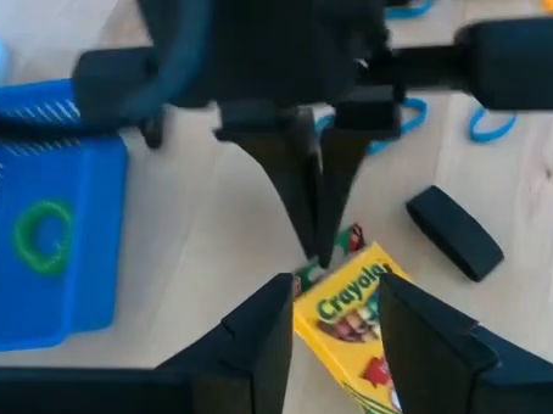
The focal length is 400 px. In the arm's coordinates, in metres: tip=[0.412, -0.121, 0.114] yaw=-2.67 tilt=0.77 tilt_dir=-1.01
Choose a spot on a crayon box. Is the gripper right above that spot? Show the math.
Crayon box: pixel (350, 335)
Where the gripper would land: (335, 328)
Error right in the image ≈ 0.007 m
Error up in the image ≈ -0.002 m
Image right, in the arm's axes = (cos(yaw), sin(yaw)) = (cos(-2.67), sin(-2.67)) = (-0.891, -0.454)
Image up, in the arm's axes = (-sin(yaw), cos(yaw)) = (0.454, -0.891)
Move = error right × image right + error up × image up = 0.007 × (-0.891, -0.454) + (-0.002) × (0.454, -0.891) = (-0.007, -0.001) m
New position = tip + move = (0.412, -0.121) + (-0.007, -0.001) = (0.405, -0.122) m
Distance to move = √((-0.007)² + (-0.001)²) = 0.007 m
Lined up (within 0.02 m)? 0.007 < 0.02, so yes
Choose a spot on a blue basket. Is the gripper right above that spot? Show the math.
Blue basket: pixel (15, 231)
Where the gripper would land: (335, 328)
Error right in the image ≈ -0.202 m
Error up in the image ≈ 0.068 m
Image right, in the arm's axes = (cos(yaw), sin(yaw)) = (cos(-2.67), sin(-2.67)) = (-0.891, -0.454)
Image up, in the arm's axes = (-sin(yaw), cos(yaw)) = (0.454, -0.891)
Move = error right × image right + error up × image up = -0.202 × (-0.891, -0.454) + 0.068 × (0.454, -0.891) = (0.211, 0.031) m
New position = tip + move = (0.412, -0.121) + (0.211, 0.031) = (0.623, -0.090) m
Distance to move = √(0.211² + 0.031²) = 0.213 m
Lined up (within 0.02 m)? 0.213 ≥ 0.02, so no
